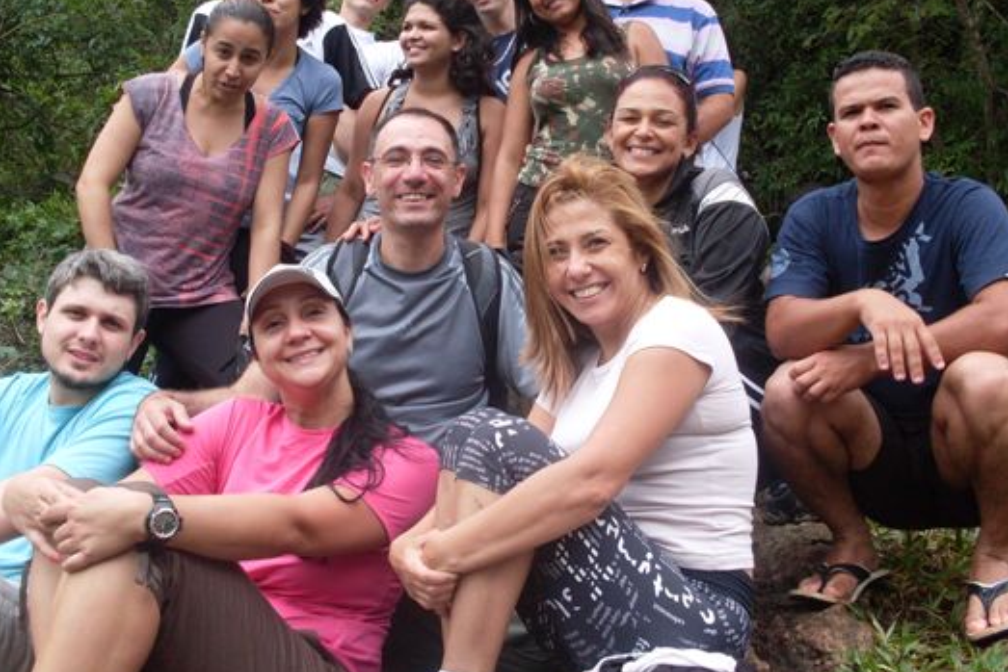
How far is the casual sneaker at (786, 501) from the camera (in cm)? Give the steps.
Edge pixels: (763, 518), (815, 518)
Actual size across the line of sight: about 10.4 cm
Size in the image = 815 - 763 = 52 px
Focal length: about 1350 px
Depth = focal length * actual size / size in the image = 1350 * 10.4 / 52 = 270.0 cm
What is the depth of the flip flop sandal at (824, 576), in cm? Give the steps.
Edge pixels: (789, 597), (888, 572)
Actual size across the line of sight: about 17.7 cm
Size in the image = sqrt((888 - 789)^2 + (597 - 572)^2) = 102 px
Depth = focal length * actual size / size in the image = 1350 * 17.7 / 102 = 234.3 cm
